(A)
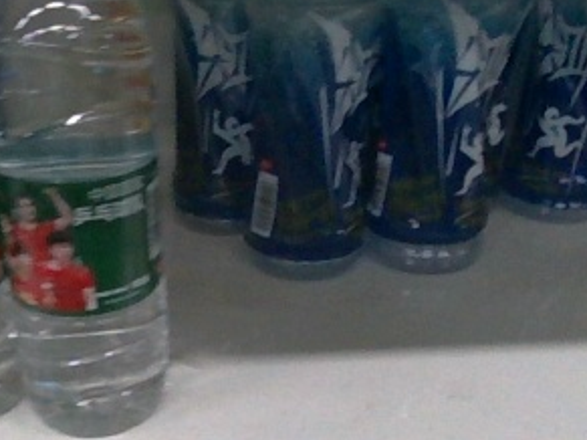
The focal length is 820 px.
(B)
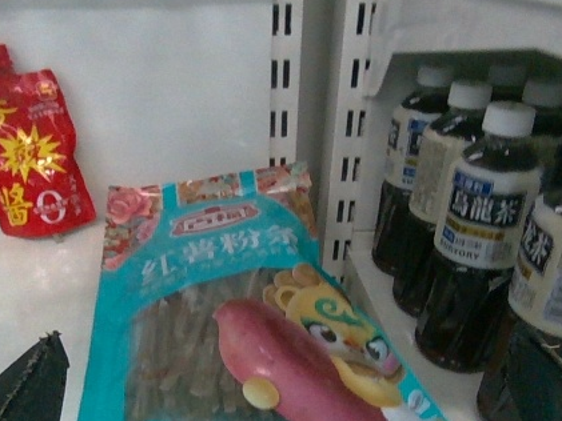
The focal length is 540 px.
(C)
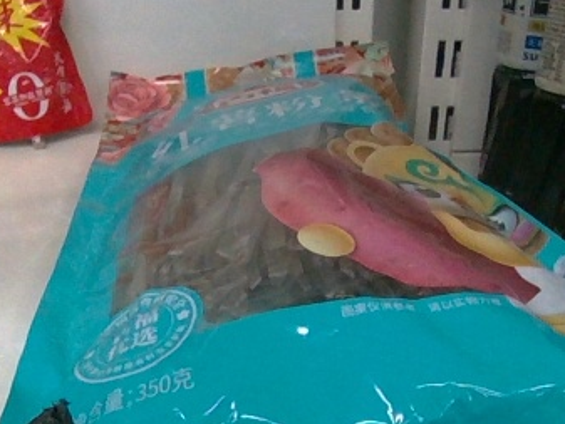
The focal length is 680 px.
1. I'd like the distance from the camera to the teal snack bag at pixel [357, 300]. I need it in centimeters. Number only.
20.3
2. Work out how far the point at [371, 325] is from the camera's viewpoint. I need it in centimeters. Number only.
19.3
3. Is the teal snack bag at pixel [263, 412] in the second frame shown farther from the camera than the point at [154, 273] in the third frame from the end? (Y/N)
N.
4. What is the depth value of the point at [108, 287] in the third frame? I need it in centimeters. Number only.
25.0
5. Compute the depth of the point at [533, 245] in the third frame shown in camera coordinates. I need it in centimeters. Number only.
25.8
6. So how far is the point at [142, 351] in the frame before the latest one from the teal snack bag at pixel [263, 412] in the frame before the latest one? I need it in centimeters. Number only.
9.9
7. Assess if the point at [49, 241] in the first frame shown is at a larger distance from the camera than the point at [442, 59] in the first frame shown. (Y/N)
N.
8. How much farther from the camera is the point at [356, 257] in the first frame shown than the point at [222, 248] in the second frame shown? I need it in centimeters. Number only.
6.6
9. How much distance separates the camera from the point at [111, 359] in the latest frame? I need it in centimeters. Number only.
20.5
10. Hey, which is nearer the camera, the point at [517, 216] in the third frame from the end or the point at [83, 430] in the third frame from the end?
point at [83, 430] in the third frame from the end
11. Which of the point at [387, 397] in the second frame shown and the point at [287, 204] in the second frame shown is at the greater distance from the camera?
point at [287, 204] in the second frame shown
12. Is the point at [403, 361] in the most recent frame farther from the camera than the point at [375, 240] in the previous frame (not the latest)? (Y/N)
N.
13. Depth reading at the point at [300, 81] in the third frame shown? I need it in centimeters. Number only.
42.8
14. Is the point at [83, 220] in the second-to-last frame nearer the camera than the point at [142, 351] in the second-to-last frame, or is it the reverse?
point at [142, 351] in the second-to-last frame
